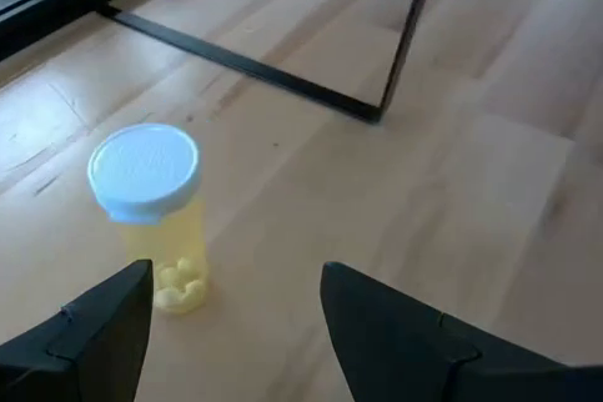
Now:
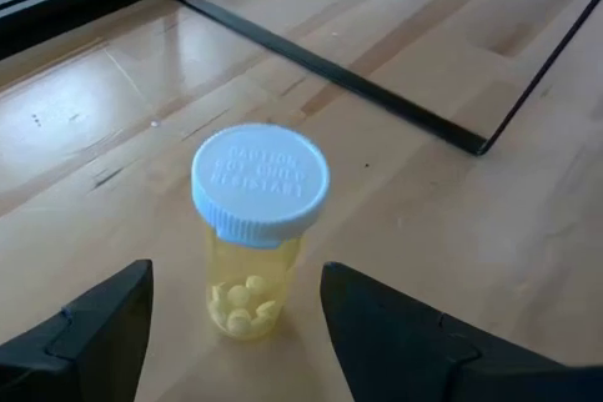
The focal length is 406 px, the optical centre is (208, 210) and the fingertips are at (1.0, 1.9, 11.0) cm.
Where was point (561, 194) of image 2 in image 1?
[442, 149]
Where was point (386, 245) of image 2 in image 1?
[293, 211]
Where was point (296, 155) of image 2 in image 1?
[172, 144]
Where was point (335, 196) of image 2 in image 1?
[248, 174]
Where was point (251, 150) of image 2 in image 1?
[136, 147]
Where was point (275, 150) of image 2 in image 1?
[155, 143]
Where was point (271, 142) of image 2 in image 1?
[152, 138]
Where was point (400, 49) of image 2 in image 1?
[307, 37]
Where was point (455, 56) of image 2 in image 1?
[356, 37]
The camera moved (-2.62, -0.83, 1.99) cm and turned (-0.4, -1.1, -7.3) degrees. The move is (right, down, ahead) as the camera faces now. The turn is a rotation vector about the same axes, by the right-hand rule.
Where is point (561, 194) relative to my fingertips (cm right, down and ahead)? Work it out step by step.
Match in image 1: (442, 149)
Lens distortion: small
Corrected for the turn = (442, 149) rotated by (0.4, 1.1, 7.3) degrees = (459, 177)
Parallax in x = 459 − 561 = -102 px
Pixels from centre = 459 − 208 = 251 px
Depth = (focal length × move right − pixels from centre × move ahead) / parallax = (406 × (-2.62) − 251 × 1.99) / (-102) = (-1063.72 − 499.49) / (-102) = -1563.21 / (-102) = 15.3 cm
Right of the camera ≈ 13.5 cm
Down from the camera ≈ -0.6 cm
From the fingertips = (right, down, depth) − fingertips = (13.5, -0.6, 15.3) − (1.0, 1.9, 11.0) = (12.5, -2.5, 4.3) cm
Between the fingers? no
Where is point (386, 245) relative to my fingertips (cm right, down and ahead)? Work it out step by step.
Match in image 1: (293, 211)
Lens distortion: small
Corrected for the turn = (293, 211) rotated by (0.4, 1.1, 7.3) degrees = (301, 220)
Parallax in x = 301 − 386 = -85 px
Pixels from centre = 301 − 208 = 93 px
Depth = (focal length × move right − pixels from centre × move ahead) / parallax = (406 × (-2.62) − 93 × 1.99) / (-85) = (-1063.72 − 185.07) / (-85) = -1248.79 / (-85) = 14.7 cm
Right of the camera = (x − centre x) × depth / focal length = (386 − 208) × 14.7 / 406 = 6.4 cm
Down from the camera = (y − centre y) × depth / focal length = (245 − 210) × 14.7 / 406 = 1.3 cm
From the fingertips = (right, down, depth) − fingertips = (6.4, 1.3, 14.7) − (1.0, 1.9, 11.0) = (5.4, -0.6, 3.7) cm
Between the fingers? no
